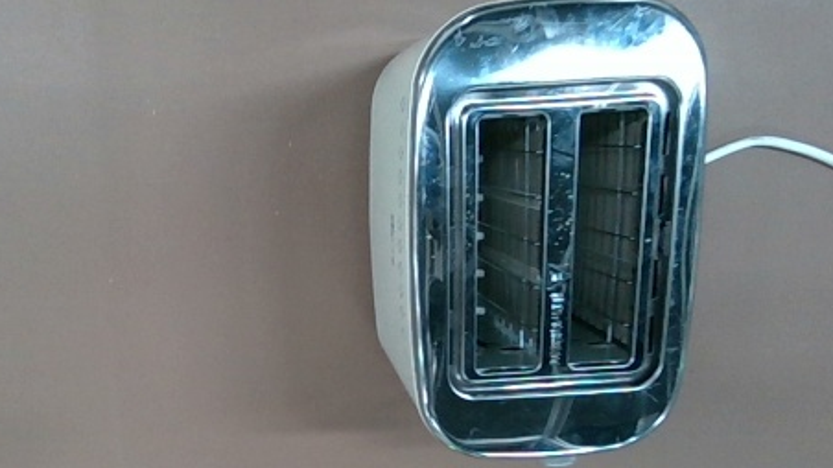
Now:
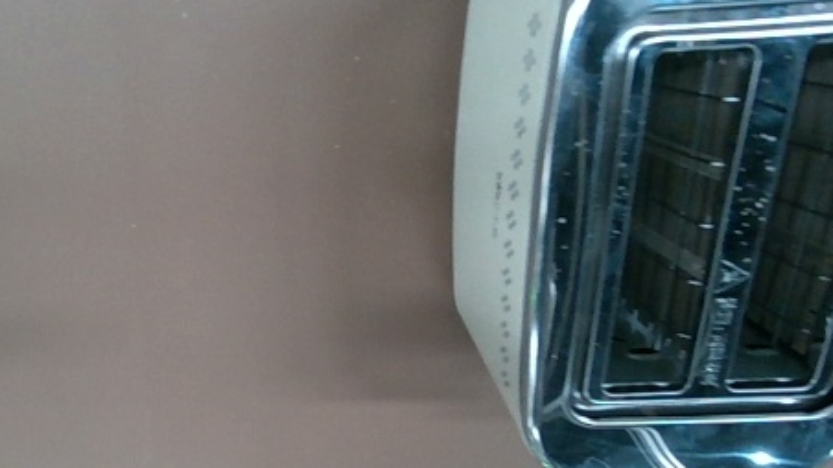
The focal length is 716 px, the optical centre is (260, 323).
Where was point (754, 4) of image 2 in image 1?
[541, 85]
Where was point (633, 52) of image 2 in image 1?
[464, 117]
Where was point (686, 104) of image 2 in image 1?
[517, 159]
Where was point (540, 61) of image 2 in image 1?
[407, 127]
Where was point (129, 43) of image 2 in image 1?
[111, 133]
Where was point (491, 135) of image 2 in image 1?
[387, 191]
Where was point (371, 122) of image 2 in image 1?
[303, 193]
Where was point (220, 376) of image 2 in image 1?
[184, 411]
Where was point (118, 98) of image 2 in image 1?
[101, 176]
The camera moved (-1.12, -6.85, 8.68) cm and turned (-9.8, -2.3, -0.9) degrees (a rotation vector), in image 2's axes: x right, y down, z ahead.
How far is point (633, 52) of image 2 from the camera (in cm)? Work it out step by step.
Same point in image 1: (464, 117)
Lens distortion: small
Corrected for the turn = (464, 117) rotated by (9.8, 2.3, 0.9) degrees = (515, -24)
Disparity in x = 515 − 633 = -118 px
Pixels from centre = 515 − 260 = 255 px
Depth = (focal length × move right − pixels from centre × move ahead) ÷ disparity = (716 × (-1.12) − 255 × 8.68) ÷ (-118) = (-801.92 − 2213.4) ÷ (-118) = -3015.32 ÷ (-118) = 25.6 cm
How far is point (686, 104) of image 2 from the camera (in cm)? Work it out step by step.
Same point in image 1: (517, 159)
Lens distortion: small
Corrected for the turn = (517, 159) rotated by (9.8, 2.3, 0.9) degrees = (569, 24)
Disparity in x = 569 − 686 = -117 px
Pixels from centre = 569 − 260 = 309 px
Depth = (focal length × move right − pixels from centre × move ahead) ÷ disparity = (716 × (-1.12) − 309 × 8.68) ÷ (-117) = (-801.92 − 2682.12) ÷ (-117) = -3484.04 ÷ (-117) = 29.8 cm
